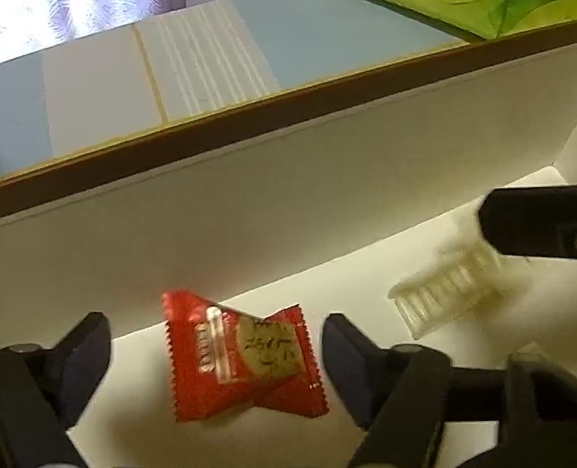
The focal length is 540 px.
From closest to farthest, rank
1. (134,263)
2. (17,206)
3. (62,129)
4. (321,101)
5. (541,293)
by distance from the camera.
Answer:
(17,206) → (321,101) → (134,263) → (541,293) → (62,129)

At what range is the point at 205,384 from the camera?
0.619 feet

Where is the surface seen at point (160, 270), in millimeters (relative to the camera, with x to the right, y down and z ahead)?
(-47, 14, 197)

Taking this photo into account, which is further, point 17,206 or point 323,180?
point 323,180

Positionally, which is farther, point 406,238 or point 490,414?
point 406,238

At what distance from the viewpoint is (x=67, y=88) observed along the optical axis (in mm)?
317

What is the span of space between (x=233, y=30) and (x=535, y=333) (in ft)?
0.900

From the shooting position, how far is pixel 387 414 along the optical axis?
0.080 metres

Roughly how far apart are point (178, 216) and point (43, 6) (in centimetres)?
116.1

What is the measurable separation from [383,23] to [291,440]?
297 mm

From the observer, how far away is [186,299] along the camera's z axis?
206mm

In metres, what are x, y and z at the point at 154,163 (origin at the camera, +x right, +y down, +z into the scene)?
(-0.038, -0.020, 0.151)

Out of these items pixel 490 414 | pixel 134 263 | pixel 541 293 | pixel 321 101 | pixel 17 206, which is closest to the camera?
pixel 490 414

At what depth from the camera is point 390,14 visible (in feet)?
1.255

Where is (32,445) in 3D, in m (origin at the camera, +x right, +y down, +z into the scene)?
(-0.034, 0.030, 0.065)

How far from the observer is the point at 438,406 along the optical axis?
82mm

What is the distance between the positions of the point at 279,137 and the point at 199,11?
0.829 feet

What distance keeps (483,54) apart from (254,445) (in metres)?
0.175

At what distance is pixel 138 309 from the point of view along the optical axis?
0.215m

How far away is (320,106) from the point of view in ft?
0.539

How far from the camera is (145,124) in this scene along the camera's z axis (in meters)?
0.304

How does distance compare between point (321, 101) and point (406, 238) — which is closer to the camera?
point (321, 101)

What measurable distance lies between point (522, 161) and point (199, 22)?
23.9 cm
